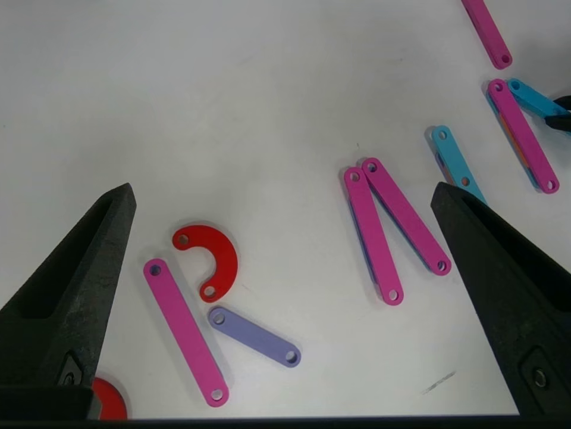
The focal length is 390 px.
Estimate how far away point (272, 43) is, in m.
0.371
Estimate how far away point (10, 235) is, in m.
0.315
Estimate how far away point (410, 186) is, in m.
0.371
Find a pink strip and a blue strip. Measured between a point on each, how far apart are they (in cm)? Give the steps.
Pink strip: at (163, 286), depth ≈ 31.5 cm
Blue strip: at (534, 102), depth ≈ 39.2 cm
Gap in the image plane ≈ 40.3 cm
Depth gap = 39.2 - 31.5 = 7.7 cm
Distance = √(gap in the image plane² + depth gap²) = √(40.3² + 7.7²) = 41.0 cm
